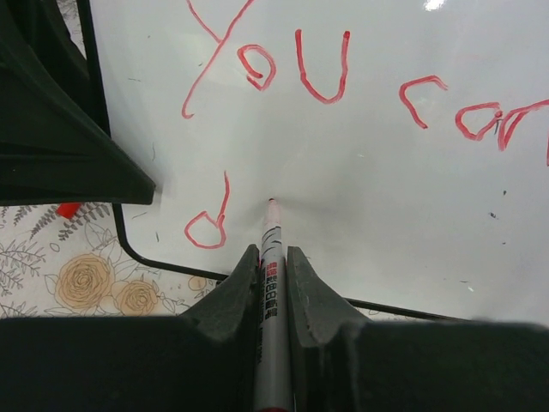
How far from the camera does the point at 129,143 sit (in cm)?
20.3

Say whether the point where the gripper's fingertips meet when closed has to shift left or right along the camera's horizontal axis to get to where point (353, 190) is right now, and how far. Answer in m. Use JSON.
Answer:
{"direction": "right", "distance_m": 0.041}

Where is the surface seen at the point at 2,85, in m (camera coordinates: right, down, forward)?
(-0.109, -0.048, 0.149)

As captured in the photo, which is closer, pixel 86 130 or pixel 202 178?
pixel 86 130

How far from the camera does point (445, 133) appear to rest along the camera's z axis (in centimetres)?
17.4

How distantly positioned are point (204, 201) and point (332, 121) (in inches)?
3.43

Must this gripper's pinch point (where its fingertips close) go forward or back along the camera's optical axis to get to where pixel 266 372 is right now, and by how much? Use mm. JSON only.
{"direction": "back", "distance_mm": 63}

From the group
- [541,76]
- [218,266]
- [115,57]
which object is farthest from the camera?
[218,266]

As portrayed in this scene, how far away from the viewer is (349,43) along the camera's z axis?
0.158 metres

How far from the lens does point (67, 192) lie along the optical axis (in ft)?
0.603

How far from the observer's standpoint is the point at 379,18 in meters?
0.149

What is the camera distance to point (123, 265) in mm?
266

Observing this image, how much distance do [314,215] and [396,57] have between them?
0.300 feet

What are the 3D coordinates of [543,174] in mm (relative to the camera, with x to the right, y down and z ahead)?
(130, -15, 176)

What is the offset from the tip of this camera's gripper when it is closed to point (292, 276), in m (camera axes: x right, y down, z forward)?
(0.005, 0.001, -0.039)

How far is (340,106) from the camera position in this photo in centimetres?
17.5

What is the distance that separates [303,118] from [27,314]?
9.00 inches

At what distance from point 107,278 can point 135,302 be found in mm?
28

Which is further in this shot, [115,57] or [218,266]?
[218,266]

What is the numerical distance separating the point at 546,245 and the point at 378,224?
89 mm

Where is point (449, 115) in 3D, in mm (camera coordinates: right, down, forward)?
(80, -42, 169)

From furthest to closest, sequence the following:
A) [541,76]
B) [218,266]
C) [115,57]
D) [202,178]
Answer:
1. [218,266]
2. [202,178]
3. [115,57]
4. [541,76]

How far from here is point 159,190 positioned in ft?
0.710

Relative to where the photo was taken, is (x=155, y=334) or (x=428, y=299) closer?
(x=155, y=334)

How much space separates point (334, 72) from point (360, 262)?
0.111 metres

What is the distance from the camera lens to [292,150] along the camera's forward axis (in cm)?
19.1

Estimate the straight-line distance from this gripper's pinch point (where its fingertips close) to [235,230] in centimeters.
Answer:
8.0
